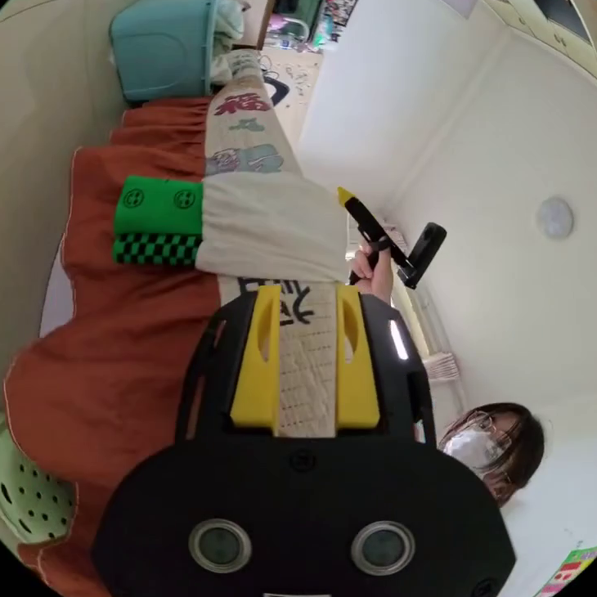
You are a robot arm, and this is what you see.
**Question:** Need to know how much deeper the spot at <370, 391> is than the spot at <395, 455>. Use meters. Round it. Leave out the unit.
**Answer:** 0.02

**Question:** What's the range from the camera to the spot at <358, 374> (meters)? Round it. Leave out the unit.
**Answer:** 0.08

**Question:** Distance, the spot at <395, 455> to the spot at <254, 411> (meters)? Round it. Leave out the unit.
**Answer:** 0.04

